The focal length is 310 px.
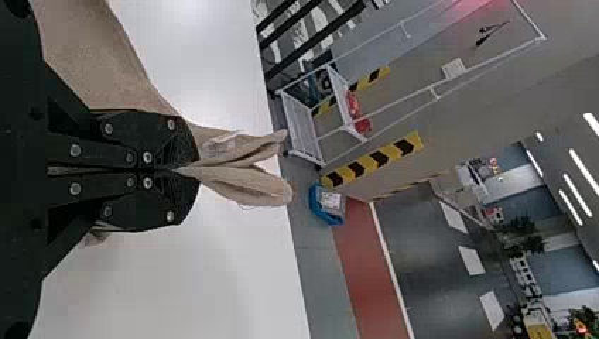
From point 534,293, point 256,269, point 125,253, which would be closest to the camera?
point 125,253

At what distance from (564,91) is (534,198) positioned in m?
13.205

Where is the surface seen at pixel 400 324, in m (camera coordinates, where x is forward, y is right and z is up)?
(2.498, 0.790, -1.279)

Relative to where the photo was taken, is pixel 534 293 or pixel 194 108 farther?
pixel 534 293

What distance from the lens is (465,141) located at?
2143 millimetres

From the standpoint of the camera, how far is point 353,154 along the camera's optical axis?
2.263 m

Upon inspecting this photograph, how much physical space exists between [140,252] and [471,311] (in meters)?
5.501

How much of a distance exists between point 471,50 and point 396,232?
203.0 cm

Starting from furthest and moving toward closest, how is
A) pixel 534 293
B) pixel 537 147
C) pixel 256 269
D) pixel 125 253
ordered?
pixel 534 293 → pixel 537 147 → pixel 256 269 → pixel 125 253

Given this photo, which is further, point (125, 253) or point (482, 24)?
point (482, 24)

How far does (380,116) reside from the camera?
2185mm

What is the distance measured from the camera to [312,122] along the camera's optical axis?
259.8 cm

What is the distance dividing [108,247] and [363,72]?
239.1 centimetres

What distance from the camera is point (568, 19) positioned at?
165.3cm

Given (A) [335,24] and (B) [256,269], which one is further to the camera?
(A) [335,24]

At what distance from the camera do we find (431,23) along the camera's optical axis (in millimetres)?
2133

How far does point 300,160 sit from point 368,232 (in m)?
0.993

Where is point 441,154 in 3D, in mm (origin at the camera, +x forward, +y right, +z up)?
(2262, 1016, 101)

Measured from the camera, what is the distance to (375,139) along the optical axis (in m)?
2.175

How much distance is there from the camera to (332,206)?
2.144 metres

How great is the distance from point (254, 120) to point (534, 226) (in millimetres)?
15106

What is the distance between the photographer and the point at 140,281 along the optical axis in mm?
281

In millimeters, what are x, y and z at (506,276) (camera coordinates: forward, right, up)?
(9964, 6634, -3541)
